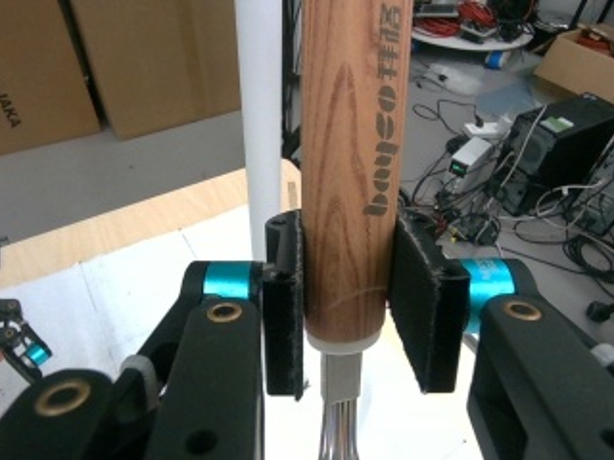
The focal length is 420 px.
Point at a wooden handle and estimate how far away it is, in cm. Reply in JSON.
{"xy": [355, 29], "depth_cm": 7.8}
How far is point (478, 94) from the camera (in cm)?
218.6
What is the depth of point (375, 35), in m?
0.078
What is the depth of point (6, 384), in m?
0.404
